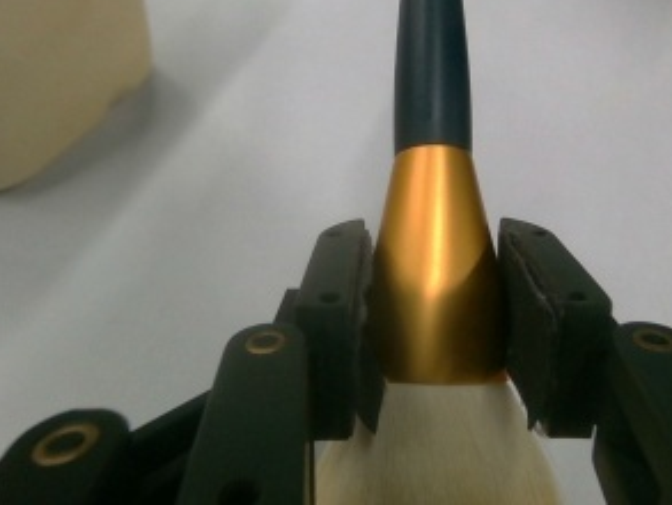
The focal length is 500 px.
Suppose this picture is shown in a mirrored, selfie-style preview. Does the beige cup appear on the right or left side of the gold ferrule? right
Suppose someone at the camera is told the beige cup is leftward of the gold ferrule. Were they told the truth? yes
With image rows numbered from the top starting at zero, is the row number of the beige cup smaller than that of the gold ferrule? yes
